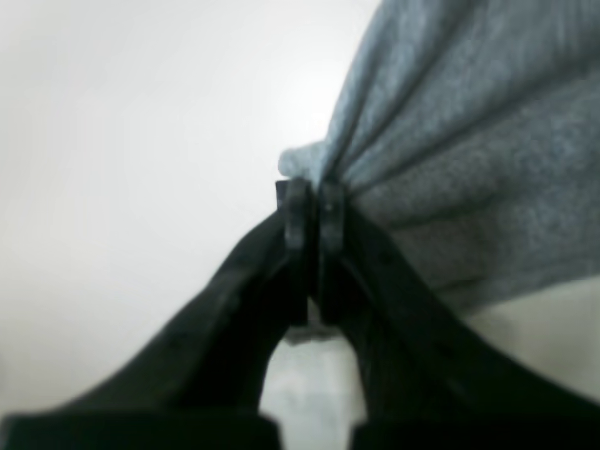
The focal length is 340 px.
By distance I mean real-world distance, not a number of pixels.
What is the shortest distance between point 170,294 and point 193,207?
2.72 inches

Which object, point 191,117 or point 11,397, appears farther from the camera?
point 11,397

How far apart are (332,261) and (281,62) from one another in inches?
5.57

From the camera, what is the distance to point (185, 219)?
0.23 m

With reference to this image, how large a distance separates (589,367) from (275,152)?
0.685 ft

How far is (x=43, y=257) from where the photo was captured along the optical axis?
26.8 centimetres

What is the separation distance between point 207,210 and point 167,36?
10.4 centimetres

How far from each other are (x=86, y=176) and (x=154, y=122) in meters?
0.07

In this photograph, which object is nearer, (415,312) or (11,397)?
(415,312)

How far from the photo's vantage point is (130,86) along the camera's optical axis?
21.5cm

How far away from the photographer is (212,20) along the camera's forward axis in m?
0.19

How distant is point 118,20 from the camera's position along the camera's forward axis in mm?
206

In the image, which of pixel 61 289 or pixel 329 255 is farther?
pixel 61 289

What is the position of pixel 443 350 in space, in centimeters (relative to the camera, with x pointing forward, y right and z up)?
(5.6, 2.4, -2.1)

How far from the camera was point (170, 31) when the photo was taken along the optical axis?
7.84 inches

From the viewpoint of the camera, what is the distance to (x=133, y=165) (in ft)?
0.75

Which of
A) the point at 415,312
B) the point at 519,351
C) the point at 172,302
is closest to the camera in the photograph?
the point at 415,312

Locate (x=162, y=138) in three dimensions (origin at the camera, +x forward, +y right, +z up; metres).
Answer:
(0.218, -0.086, 0.054)

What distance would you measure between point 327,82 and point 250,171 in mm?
68

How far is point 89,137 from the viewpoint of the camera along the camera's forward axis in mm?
232

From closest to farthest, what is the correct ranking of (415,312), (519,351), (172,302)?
(415,312)
(519,351)
(172,302)

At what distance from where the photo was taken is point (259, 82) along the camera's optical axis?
0.19 metres

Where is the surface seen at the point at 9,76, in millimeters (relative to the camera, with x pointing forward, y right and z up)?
(235, -194, 99)
